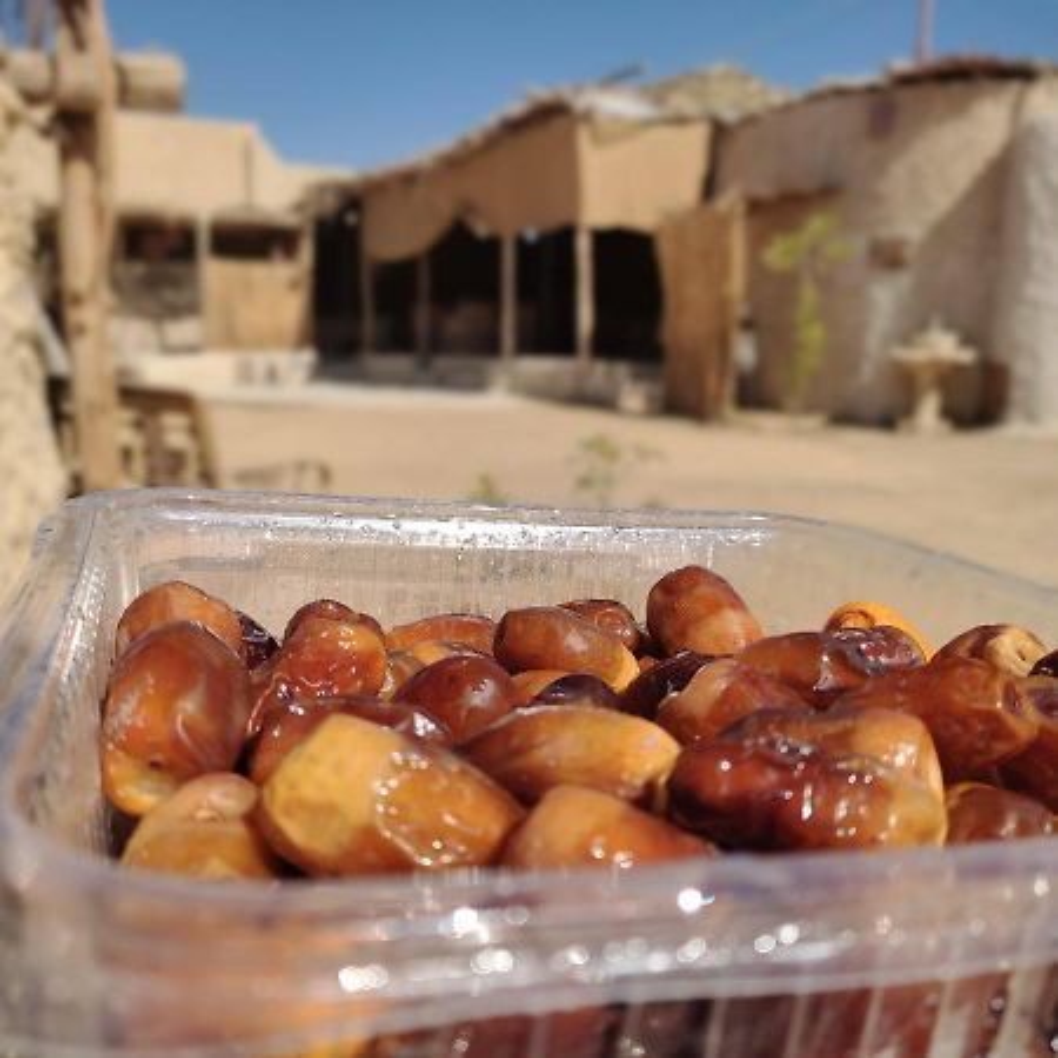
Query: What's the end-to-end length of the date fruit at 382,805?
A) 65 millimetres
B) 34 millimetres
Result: B) 34 millimetres
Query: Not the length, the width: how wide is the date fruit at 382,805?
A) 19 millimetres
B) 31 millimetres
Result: A) 19 millimetres
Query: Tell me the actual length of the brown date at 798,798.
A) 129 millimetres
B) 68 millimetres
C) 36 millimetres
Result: C) 36 millimetres
